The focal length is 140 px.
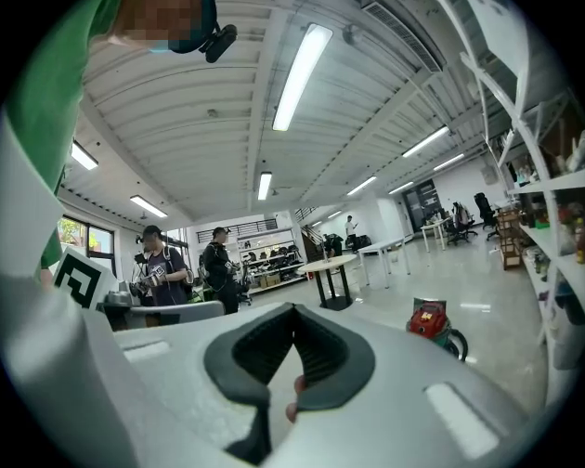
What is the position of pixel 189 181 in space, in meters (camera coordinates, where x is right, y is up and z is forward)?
(-2.110, 1.078, 2.408)

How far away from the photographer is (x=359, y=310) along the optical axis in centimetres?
172.8

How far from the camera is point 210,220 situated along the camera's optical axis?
4136 millimetres

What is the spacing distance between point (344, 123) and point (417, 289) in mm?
2957

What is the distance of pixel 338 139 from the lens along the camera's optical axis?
2.34m

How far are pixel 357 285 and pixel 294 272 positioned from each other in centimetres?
214.6

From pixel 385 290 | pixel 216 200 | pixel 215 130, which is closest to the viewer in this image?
pixel 215 130

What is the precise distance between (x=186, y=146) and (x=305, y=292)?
3696mm

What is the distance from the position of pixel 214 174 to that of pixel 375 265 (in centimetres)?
488.0

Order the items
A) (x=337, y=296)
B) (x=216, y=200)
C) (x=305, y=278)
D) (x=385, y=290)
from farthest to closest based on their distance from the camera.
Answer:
(x=305, y=278), (x=216, y=200), (x=337, y=296), (x=385, y=290)

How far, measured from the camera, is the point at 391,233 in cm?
468.9

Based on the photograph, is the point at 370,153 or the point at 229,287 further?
the point at 370,153

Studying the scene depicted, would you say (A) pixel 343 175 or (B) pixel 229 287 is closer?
(B) pixel 229 287

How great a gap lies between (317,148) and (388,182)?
13.275 ft

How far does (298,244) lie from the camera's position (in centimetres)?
460.8

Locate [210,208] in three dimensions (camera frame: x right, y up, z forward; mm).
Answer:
(-2463, 766, 3818)

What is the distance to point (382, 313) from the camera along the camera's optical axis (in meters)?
1.46

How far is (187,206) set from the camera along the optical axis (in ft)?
10.73

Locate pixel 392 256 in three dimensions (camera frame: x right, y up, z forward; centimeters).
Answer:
(304.2, -69.5, 369.4)

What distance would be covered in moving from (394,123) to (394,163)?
194.8 centimetres

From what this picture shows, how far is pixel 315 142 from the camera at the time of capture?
2348mm

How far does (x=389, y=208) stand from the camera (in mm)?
4876

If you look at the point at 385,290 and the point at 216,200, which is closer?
the point at 385,290
